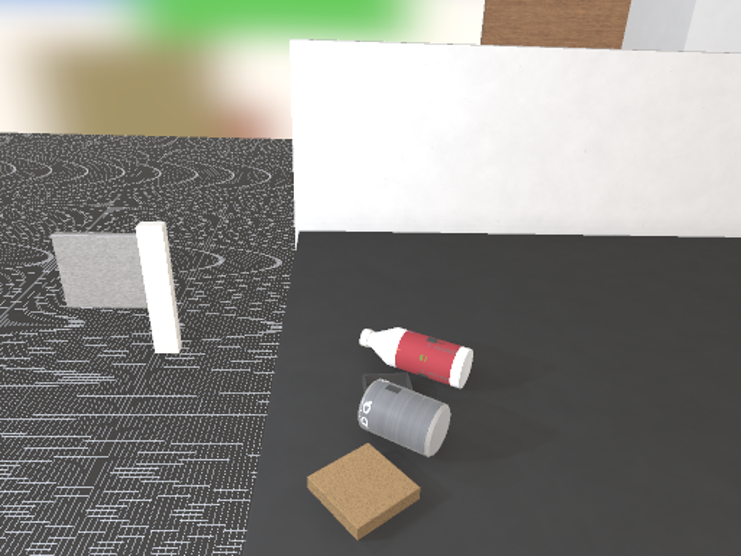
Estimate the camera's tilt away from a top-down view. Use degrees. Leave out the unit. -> 63
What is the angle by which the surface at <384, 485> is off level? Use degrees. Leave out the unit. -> 0
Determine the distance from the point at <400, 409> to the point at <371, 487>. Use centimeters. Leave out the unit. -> 11.0
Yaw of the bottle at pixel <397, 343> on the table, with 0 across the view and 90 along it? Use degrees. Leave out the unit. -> 28
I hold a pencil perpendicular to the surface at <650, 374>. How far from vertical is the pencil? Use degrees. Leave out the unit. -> 0
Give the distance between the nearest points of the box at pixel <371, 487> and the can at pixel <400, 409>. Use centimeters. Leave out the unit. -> 2.0
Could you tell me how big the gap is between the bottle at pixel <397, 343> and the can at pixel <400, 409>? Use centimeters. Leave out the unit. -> 8.6
